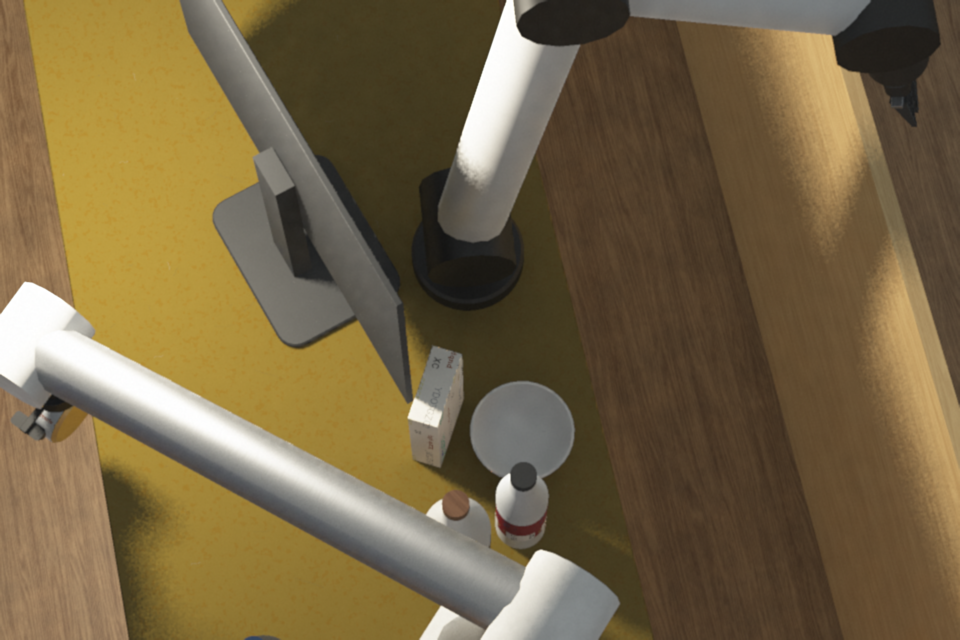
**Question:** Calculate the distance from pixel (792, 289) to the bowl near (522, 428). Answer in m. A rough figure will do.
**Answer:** 0.6 m.

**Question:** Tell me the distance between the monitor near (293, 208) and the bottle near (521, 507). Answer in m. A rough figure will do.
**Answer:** 0.4 m.

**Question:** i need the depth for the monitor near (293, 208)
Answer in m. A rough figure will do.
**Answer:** 2.6 m.

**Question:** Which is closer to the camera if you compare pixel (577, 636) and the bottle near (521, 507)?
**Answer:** Pixel (577, 636).

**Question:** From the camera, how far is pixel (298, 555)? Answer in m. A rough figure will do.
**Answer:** 2.7 m.

